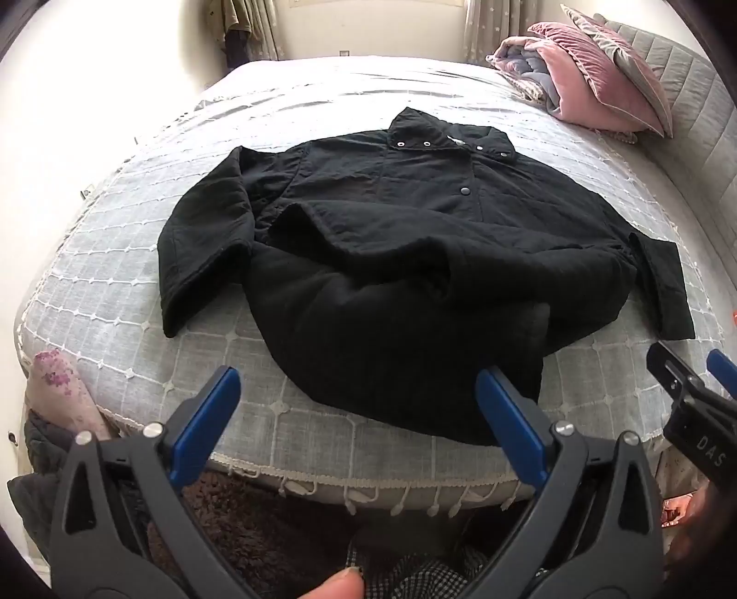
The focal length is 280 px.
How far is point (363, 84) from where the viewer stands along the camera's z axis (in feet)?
2.458

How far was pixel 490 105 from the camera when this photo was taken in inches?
25.66

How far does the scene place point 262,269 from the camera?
25.0 cm

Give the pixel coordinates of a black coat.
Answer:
(414, 240)

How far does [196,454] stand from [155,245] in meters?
0.434

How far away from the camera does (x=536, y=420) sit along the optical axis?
0.239ft

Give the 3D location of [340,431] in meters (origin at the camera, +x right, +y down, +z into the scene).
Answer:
(-0.015, 0.123, 0.230)

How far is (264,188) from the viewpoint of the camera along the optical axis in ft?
1.226

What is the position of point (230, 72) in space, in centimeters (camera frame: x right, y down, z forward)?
(-111.8, -193.8, 173.6)

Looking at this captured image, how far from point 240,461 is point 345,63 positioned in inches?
56.46

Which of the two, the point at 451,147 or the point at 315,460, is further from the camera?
the point at 451,147

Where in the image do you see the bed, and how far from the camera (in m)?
[137,257], 0.364 m

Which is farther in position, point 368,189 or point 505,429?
point 368,189

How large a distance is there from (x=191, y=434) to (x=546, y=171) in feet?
1.945

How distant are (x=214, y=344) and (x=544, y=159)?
0.698 m

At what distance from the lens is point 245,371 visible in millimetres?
264

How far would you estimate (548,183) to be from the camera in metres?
0.390

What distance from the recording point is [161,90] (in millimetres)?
1187

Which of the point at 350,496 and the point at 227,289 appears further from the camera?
the point at 227,289
